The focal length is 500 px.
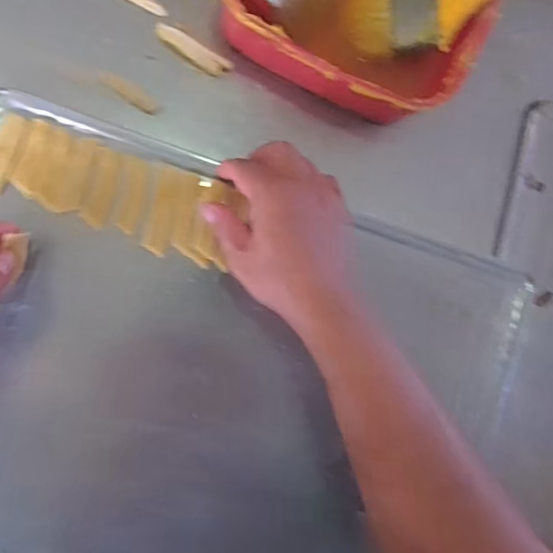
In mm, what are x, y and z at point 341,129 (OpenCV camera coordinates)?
(55, -132, 437)

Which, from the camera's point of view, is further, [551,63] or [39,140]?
[551,63]

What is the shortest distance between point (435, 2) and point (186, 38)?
197 mm

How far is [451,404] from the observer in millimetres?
430

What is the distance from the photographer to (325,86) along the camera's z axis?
422 mm

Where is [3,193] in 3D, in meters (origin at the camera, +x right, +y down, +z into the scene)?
(-0.204, -0.063, 0.351)

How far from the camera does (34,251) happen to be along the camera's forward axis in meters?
0.356

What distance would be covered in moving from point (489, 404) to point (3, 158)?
42.3 cm

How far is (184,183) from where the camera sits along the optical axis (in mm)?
375

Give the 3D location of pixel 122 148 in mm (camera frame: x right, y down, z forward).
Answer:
(-120, -100, 369)

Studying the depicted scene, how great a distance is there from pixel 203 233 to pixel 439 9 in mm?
251

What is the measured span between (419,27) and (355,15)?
0.052 metres

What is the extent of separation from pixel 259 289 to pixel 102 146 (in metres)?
0.168

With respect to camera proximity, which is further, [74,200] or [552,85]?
[552,85]

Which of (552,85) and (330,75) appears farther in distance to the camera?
(552,85)

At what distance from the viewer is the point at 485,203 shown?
1.512 feet

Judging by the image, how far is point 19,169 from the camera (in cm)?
35.4

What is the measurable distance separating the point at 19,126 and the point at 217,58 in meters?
0.166

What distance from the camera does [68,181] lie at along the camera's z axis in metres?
0.361

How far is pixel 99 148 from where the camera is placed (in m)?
0.364

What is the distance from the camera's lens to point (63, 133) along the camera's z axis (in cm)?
35.8
